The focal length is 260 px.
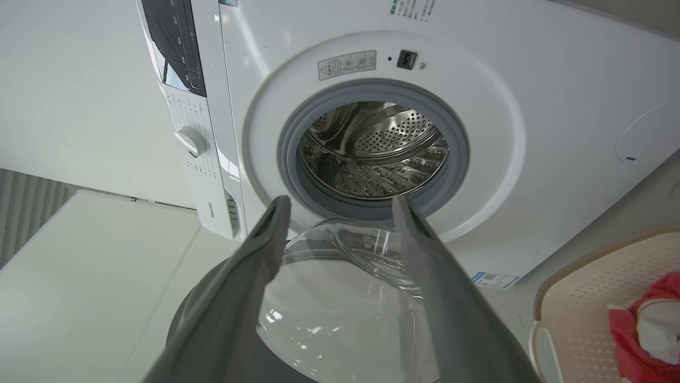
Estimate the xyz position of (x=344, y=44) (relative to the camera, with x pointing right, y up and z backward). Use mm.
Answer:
(10, 189, -340)

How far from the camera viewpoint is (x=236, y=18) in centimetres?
32.2

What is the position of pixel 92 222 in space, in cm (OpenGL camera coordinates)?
(-134.1, -18.0, -139.5)

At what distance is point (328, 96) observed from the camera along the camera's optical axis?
396 mm

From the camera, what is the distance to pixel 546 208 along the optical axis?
48.2cm

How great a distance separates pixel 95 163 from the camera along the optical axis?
1371 mm

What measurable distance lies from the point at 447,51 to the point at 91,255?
172.4 centimetres

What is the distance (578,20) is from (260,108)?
1.397ft

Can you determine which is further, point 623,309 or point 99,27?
point 99,27

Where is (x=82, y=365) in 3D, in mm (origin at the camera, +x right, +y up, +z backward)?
(-950, -658, -917)

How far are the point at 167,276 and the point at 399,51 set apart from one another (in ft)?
4.468

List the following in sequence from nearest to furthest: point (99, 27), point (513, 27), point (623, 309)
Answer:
1. point (513, 27)
2. point (623, 309)
3. point (99, 27)

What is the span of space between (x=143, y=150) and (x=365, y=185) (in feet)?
3.754

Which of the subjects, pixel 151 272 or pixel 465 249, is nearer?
pixel 465 249

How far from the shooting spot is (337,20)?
0.309m

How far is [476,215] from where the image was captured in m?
0.528

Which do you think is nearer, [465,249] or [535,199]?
[535,199]

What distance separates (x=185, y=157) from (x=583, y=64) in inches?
25.29

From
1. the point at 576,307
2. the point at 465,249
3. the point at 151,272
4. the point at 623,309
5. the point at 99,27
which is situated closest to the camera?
the point at 623,309

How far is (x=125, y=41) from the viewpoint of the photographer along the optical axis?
890mm

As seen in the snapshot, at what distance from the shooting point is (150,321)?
1067 millimetres

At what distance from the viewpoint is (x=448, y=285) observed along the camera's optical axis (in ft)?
0.232

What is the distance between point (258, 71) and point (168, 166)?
1214 millimetres
